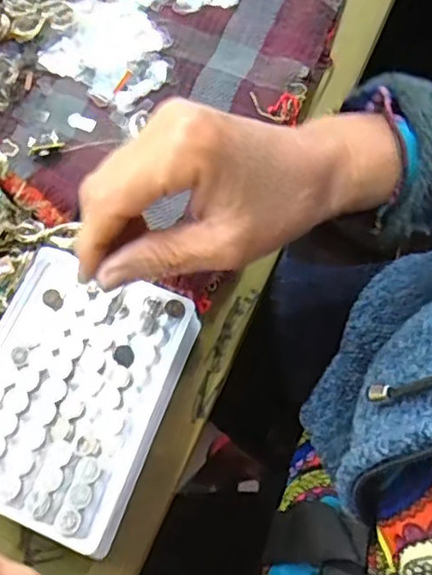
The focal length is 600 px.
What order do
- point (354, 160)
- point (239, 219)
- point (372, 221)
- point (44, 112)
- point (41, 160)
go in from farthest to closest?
point (44, 112) > point (41, 160) > point (372, 221) > point (354, 160) > point (239, 219)

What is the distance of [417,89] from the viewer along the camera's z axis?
0.956 ft

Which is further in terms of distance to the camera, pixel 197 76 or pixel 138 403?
pixel 197 76

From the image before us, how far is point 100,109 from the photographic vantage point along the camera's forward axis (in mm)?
394

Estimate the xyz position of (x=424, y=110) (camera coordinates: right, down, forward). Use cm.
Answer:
(9.8, -8.4, 28.4)

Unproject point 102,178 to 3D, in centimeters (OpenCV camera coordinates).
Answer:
(-4.7, -4.5, 24.4)

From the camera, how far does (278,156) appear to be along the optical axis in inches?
9.78

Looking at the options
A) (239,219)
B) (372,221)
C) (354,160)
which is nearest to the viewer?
(239,219)

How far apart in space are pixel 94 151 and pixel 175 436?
7.01 inches

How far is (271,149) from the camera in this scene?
9.74 inches

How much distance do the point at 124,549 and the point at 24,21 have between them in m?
0.339

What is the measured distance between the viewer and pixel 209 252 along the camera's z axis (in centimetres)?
24.8

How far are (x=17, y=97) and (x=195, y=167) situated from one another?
229 mm

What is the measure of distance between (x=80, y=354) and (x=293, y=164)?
147 millimetres

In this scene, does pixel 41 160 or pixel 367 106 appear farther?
pixel 41 160

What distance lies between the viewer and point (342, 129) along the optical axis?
0.287m

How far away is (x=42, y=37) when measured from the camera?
408 mm

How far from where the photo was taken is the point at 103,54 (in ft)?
1.334

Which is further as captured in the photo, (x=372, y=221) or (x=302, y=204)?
(x=372, y=221)

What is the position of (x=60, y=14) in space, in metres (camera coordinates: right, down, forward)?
(-0.112, -0.197, 0.410)

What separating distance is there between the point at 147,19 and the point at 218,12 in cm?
5.3

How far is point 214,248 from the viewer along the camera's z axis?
0.247 meters

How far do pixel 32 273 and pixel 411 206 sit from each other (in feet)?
0.661
